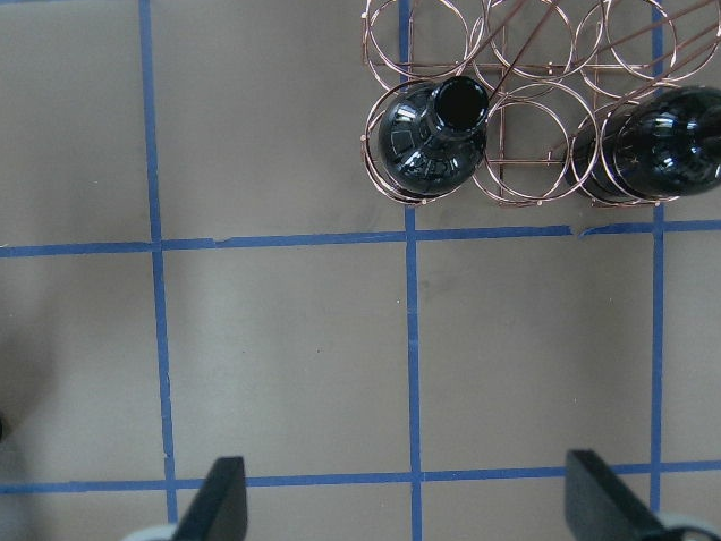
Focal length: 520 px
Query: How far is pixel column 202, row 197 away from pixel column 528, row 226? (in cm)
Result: 31.3
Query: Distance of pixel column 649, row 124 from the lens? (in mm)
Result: 340
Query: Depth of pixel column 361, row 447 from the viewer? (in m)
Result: 0.520
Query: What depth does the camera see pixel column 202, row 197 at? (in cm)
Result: 50.2
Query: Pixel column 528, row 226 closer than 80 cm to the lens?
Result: yes
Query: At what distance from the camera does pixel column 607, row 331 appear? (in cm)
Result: 50.6
